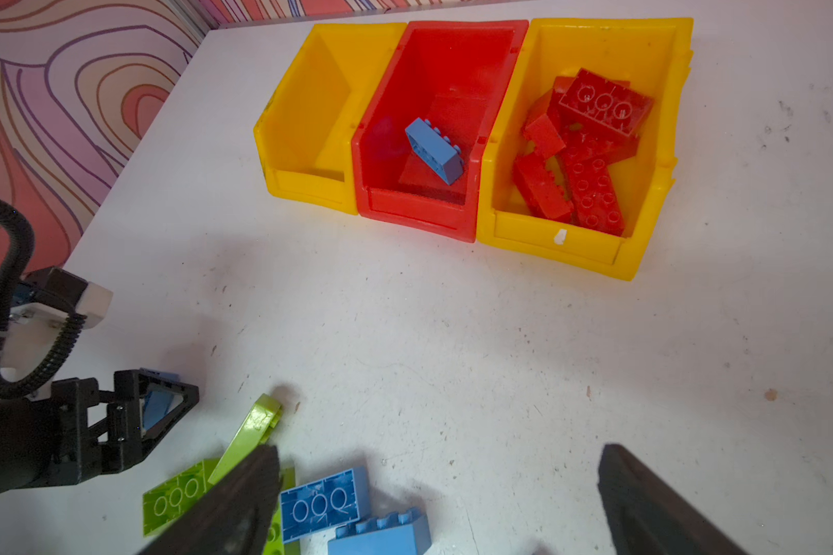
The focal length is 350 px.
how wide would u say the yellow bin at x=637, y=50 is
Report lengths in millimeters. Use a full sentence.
The true width of the yellow bin at x=637, y=50 is 121 mm.
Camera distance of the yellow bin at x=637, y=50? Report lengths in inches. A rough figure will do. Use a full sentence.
The yellow bin at x=637, y=50 lies at roughly 11 in from the camera.
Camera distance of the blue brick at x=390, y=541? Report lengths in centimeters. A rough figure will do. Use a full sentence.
Measured from the camera, the blue brick at x=390, y=541 is 23 cm away.
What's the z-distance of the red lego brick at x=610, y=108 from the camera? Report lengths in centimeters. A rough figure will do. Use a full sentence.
Relative to the camera, the red lego brick at x=610, y=108 sits at a depth of 28 cm.
